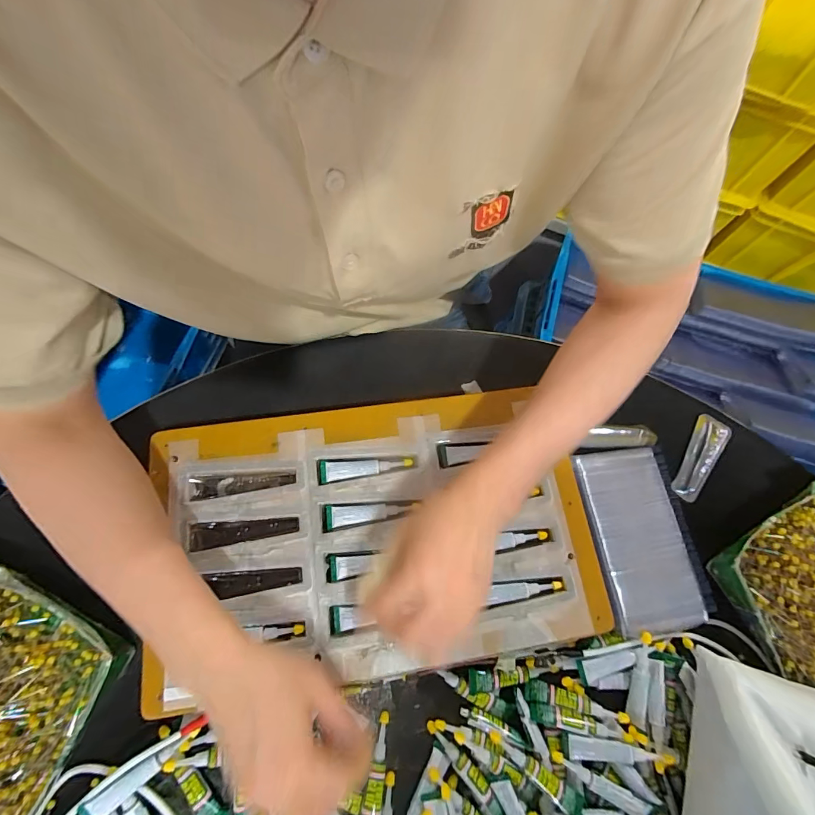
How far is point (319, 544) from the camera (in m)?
0.344
